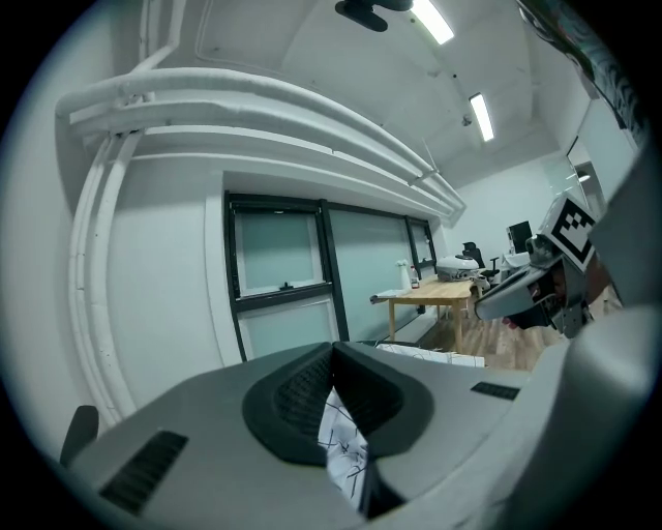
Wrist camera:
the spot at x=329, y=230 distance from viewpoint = 1.49 m.
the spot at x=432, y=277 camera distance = 1.72 m.
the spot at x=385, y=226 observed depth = 2.14 m.
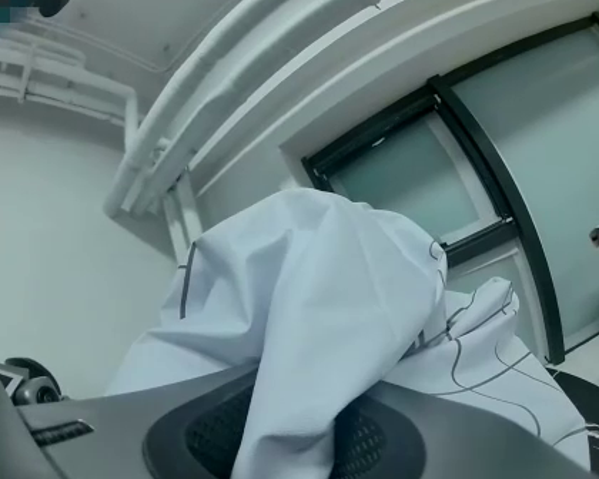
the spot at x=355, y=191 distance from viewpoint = 1.25 m.
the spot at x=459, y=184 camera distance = 0.98 m.
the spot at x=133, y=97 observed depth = 1.10 m.
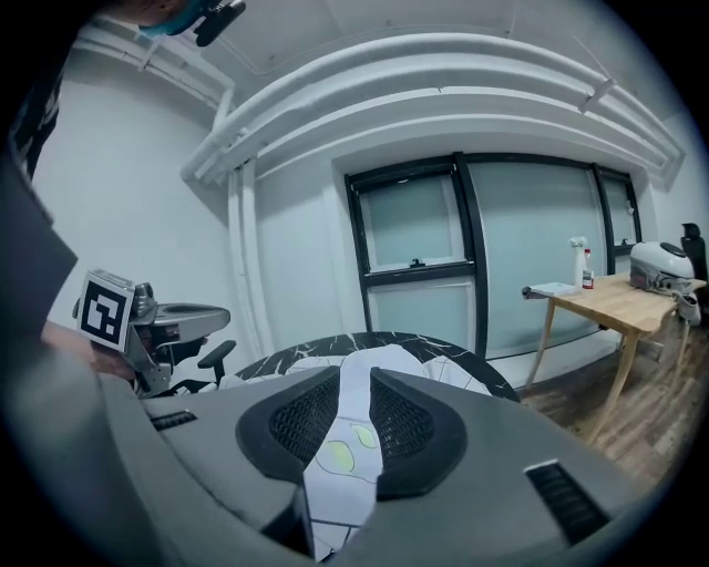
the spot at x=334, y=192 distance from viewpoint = 1.01 m.
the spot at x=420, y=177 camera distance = 1.11 m.
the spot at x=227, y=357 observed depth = 1.13 m.
